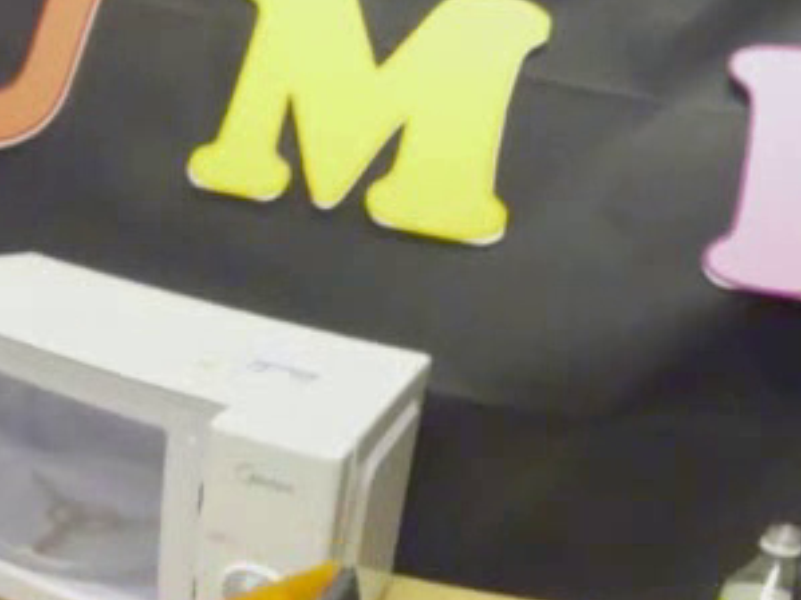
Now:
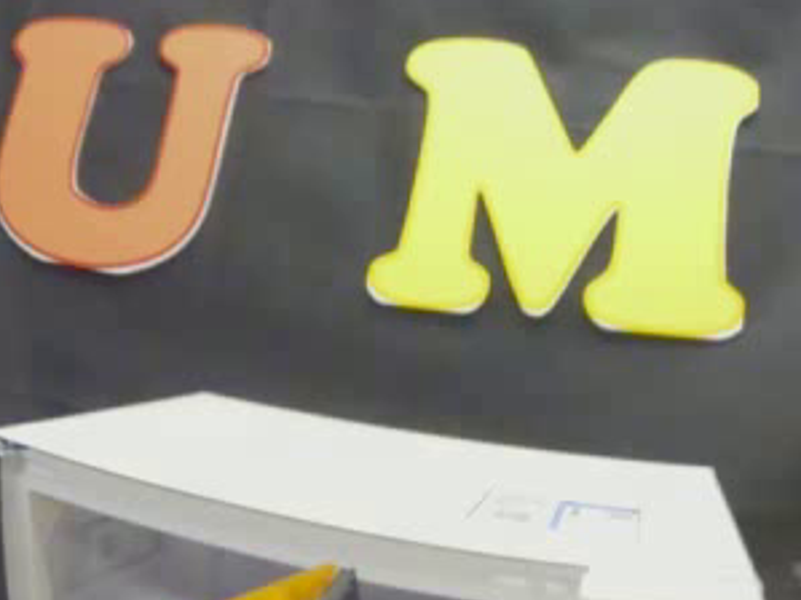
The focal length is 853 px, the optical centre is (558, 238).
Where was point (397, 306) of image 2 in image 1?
[211, 191]
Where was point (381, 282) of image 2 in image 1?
[199, 169]
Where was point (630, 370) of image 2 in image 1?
[399, 265]
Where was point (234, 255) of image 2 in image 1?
[84, 140]
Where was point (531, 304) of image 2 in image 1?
[321, 198]
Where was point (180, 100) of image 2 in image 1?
[54, 0]
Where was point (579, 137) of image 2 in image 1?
[382, 55]
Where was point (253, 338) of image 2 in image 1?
[91, 213]
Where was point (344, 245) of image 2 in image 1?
[174, 136]
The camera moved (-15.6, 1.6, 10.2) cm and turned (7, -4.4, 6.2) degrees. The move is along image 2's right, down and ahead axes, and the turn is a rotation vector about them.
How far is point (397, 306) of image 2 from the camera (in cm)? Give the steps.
Same point in image 1: (211, 191)
Lens distortion: too large to triangulate
Depth ≈ 77.9 cm
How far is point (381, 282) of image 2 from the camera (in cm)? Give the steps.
Same point in image 1: (199, 169)
Lens distortion: too large to triangulate
Depth ≈ 78.0 cm
